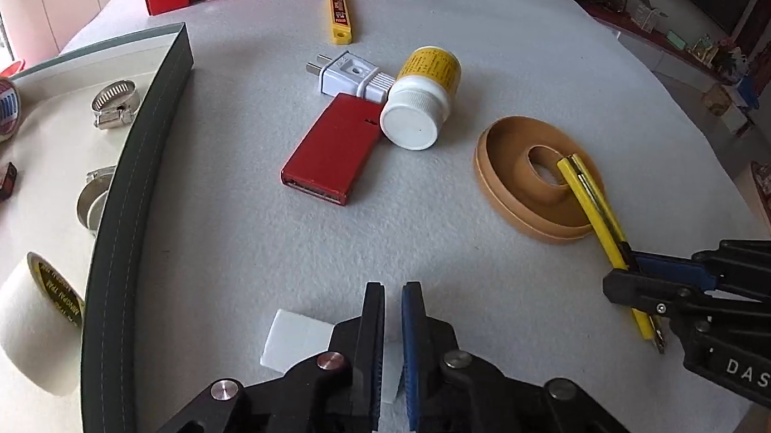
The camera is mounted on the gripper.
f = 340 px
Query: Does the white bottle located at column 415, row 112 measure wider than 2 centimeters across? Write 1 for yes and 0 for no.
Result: 1
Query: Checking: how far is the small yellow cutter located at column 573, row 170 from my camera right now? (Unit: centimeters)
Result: I'd estimate 16.0 centimeters.
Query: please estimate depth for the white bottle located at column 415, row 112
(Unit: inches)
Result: Estimated at 6.3 inches.
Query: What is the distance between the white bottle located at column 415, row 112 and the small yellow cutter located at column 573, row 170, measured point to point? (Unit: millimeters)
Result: Straight line: 87 millimeters.
